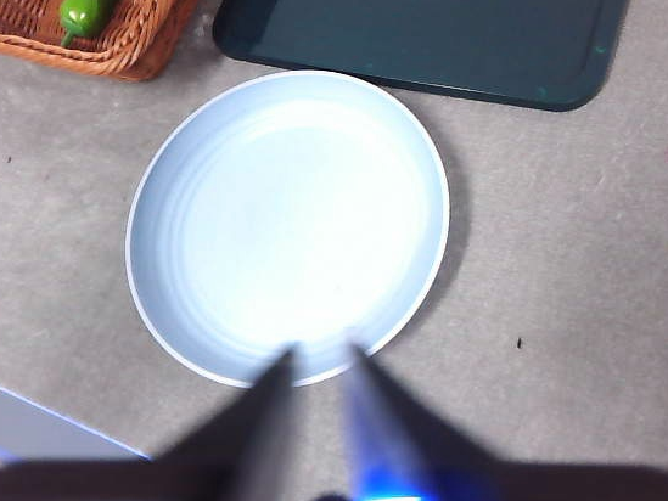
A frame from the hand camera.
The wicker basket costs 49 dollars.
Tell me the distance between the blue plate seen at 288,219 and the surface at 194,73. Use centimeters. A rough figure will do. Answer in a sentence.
My estimate is 15 cm.
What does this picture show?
A gripper is held over a pale blue round dish on a grey surface, with a dark tray and a wicker basket holding a green pepper near the top.
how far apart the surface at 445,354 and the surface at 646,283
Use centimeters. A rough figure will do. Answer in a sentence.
It's about 11 cm.
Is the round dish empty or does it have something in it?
It is empty.
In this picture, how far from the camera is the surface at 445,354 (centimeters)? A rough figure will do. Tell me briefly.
Approximately 30 cm.
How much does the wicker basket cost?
The wicker basket costs 49 dollars.
